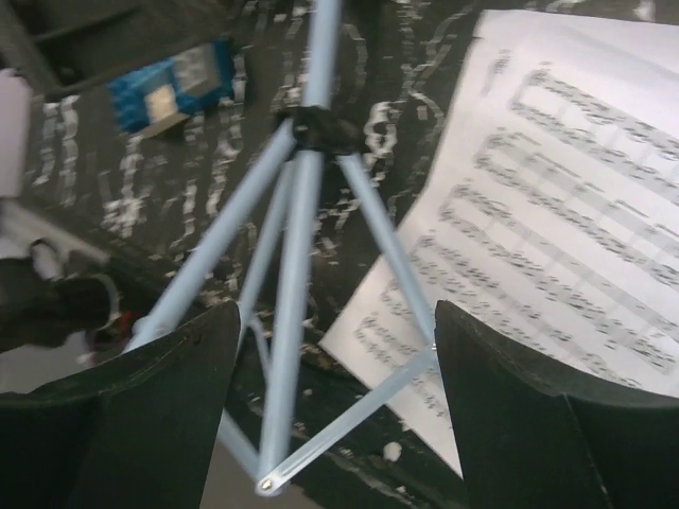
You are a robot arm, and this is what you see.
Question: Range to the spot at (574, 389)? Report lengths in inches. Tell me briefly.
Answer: The distance between the lens and the spot at (574, 389) is 3 in.

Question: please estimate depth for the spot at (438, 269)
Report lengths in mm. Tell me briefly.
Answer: From the lens, the spot at (438, 269) is about 316 mm away.

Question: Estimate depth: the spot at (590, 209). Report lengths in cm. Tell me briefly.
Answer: In this image, the depth of the spot at (590, 209) is roughly 26 cm.

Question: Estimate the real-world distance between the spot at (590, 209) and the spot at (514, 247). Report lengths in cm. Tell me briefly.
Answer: The spot at (590, 209) and the spot at (514, 247) sit about 5 cm from each other.

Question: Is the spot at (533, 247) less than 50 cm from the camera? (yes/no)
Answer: Yes.

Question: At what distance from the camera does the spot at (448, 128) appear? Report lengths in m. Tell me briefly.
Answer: The estimated depth of the spot at (448, 128) from the camera is 0.31 m.

